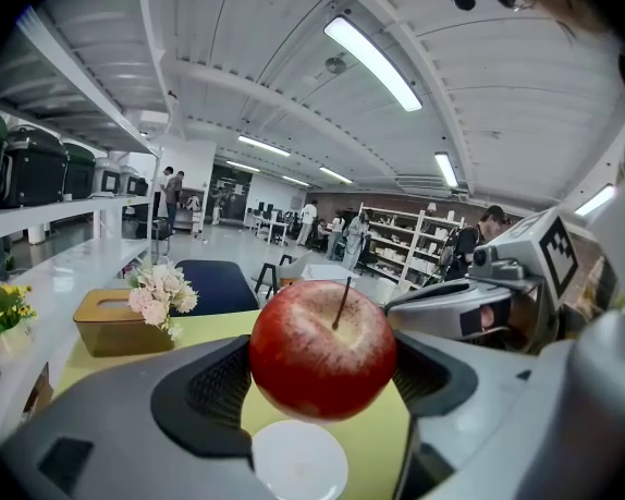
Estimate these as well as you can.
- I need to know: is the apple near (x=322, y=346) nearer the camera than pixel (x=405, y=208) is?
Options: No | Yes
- Yes
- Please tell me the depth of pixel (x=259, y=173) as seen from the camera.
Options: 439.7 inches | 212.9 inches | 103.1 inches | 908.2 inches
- 212.9 inches
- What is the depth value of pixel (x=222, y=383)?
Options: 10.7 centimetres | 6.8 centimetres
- 6.8 centimetres
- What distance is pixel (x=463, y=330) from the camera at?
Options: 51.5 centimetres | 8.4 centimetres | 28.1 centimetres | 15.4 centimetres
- 8.4 centimetres
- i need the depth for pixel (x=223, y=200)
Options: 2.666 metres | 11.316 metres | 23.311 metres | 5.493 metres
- 5.493 metres
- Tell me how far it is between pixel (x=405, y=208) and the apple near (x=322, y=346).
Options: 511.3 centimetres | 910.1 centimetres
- 511.3 centimetres
